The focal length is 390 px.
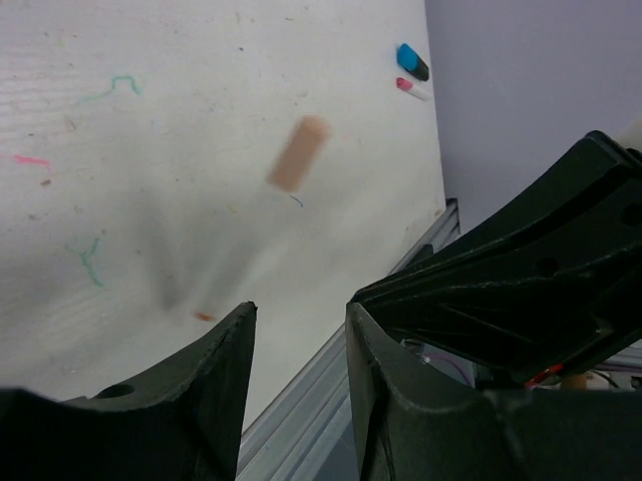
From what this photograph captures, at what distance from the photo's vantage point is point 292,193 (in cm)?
31.3

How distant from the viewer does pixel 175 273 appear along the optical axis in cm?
21.9

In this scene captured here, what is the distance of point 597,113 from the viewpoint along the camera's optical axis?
591 mm

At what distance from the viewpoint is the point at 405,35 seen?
53.3cm

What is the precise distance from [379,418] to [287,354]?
248 mm

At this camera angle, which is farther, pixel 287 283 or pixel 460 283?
pixel 287 283

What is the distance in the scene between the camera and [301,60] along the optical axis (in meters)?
0.33

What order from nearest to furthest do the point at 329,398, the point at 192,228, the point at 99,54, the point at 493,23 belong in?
the point at 99,54
the point at 192,228
the point at 329,398
the point at 493,23

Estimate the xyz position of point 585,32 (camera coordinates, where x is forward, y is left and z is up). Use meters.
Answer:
(0.563, -0.376, 0.307)

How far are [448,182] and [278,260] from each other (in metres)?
0.53

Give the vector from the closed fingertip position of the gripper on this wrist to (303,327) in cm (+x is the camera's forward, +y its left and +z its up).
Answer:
(17.7, 1.2, -4.5)

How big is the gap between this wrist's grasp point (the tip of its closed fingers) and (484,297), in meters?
0.08

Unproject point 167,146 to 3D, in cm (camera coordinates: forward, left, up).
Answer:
(21.5, 8.8, 5.3)

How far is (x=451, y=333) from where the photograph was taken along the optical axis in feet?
0.59

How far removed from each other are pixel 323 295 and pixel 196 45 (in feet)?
0.71

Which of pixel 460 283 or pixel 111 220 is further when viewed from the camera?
pixel 111 220

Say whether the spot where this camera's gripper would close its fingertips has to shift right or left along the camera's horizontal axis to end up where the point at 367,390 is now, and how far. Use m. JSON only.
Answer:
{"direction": "right", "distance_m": 0.017}

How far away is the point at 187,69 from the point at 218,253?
0.11 metres

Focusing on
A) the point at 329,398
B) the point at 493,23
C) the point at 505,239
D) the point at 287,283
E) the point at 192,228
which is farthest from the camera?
the point at 493,23

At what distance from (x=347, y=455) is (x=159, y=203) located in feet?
1.00

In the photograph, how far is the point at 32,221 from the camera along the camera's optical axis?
16.0 centimetres

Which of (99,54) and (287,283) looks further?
(287,283)

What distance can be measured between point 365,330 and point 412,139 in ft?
1.61

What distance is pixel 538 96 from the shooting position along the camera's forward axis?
2.033 feet

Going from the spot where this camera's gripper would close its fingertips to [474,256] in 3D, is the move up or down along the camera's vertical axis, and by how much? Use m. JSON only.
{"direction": "up", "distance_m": 0.019}

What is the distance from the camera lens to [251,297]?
0.893 ft

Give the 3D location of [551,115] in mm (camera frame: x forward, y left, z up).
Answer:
(621, -359, 205)
